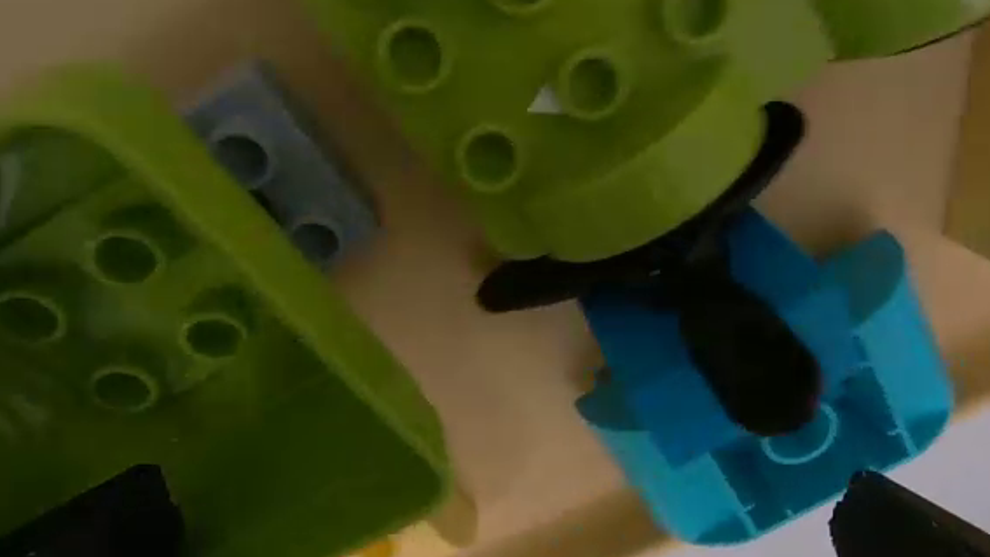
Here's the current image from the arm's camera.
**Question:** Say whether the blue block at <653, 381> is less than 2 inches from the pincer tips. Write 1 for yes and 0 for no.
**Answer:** 1

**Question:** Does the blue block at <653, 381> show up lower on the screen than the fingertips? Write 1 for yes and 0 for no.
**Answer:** 0

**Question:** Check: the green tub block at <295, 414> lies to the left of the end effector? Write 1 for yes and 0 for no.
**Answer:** 1

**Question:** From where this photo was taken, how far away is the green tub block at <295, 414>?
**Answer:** 4.1 inches

